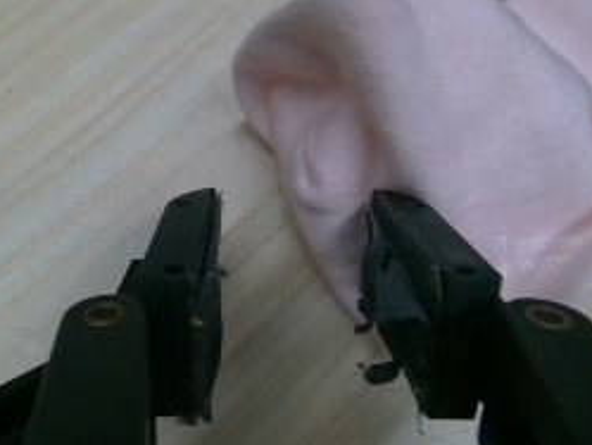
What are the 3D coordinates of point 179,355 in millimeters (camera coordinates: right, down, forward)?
(-17, 19, 72)

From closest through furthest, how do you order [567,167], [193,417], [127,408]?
[127,408]
[193,417]
[567,167]

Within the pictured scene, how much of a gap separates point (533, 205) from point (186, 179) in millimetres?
73

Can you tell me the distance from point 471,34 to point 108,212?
83 millimetres

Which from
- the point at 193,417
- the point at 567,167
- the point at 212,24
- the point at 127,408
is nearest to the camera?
the point at 127,408

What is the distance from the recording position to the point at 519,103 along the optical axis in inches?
3.80

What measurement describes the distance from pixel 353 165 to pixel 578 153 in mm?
42

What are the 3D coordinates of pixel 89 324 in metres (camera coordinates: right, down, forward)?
(-0.026, 0.013, 0.064)

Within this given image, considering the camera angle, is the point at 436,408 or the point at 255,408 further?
the point at 255,408

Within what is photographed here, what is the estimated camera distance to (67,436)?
1.92 inches

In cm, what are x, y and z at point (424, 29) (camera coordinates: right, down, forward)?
(2.2, -3.3, 9.0)

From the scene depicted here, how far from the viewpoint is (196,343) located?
0.238ft

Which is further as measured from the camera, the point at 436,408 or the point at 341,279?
the point at 341,279

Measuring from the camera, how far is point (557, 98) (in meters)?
0.094

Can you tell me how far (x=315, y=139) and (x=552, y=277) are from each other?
5.3cm

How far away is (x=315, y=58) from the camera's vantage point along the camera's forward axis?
90 millimetres

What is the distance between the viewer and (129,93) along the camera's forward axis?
12.3 centimetres

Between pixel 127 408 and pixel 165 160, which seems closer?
pixel 127 408

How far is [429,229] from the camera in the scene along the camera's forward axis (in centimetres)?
7.9

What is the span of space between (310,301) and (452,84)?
0.053m

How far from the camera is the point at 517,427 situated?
68mm

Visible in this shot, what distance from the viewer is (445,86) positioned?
0.306 ft

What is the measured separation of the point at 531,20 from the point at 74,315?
12.3 cm
